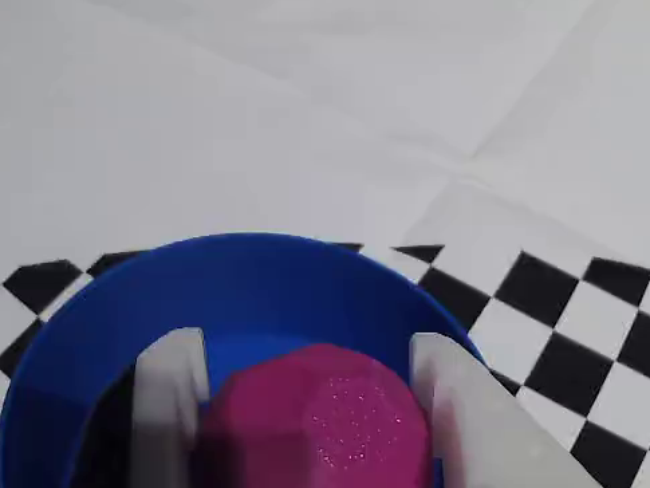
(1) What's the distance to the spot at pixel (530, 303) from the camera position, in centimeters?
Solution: That's 20.2cm.
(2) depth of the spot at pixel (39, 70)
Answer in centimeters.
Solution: Depth: 27.7cm.
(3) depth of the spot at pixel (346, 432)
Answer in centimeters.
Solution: It's roughly 9.4cm from the lens.
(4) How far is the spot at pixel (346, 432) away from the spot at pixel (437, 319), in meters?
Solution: It comes to 0.065m.
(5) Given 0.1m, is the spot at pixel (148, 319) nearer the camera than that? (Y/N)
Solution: N
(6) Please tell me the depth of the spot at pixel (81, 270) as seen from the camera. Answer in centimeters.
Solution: Somewhere near 21.0cm.
